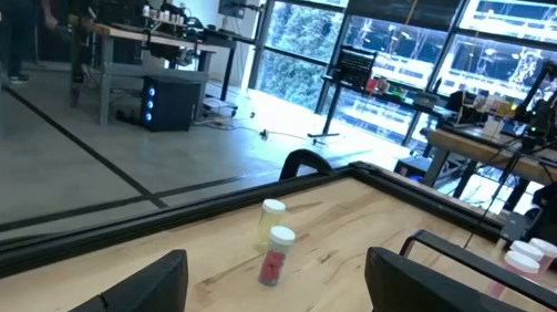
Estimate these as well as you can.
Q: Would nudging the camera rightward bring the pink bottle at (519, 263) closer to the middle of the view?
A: yes
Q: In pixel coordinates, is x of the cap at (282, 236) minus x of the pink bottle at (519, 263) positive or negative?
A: negative
